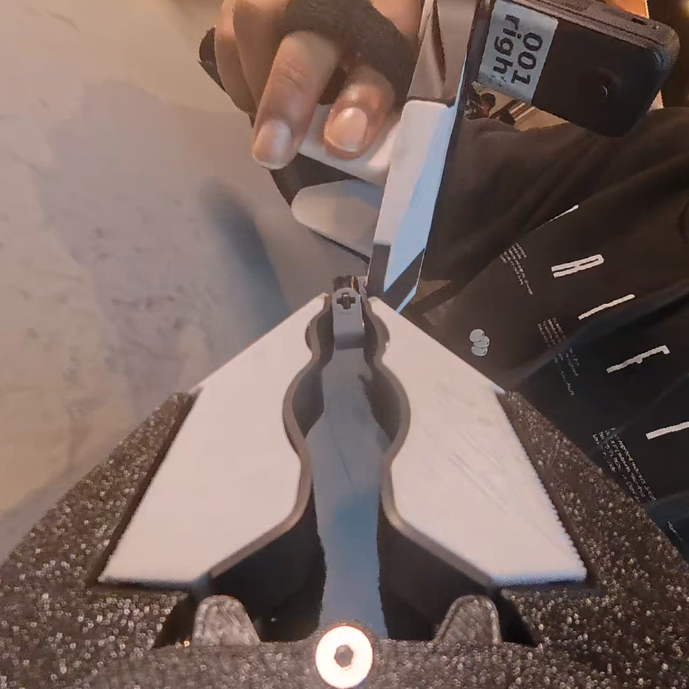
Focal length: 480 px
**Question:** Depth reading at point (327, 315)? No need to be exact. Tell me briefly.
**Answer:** From where the picture was taken, point (327, 315) is about 13 cm away.

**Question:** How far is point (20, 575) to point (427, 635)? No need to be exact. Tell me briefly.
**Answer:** From point (20, 575) to point (427, 635) it is 20 cm.

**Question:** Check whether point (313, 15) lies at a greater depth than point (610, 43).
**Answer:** Nope.

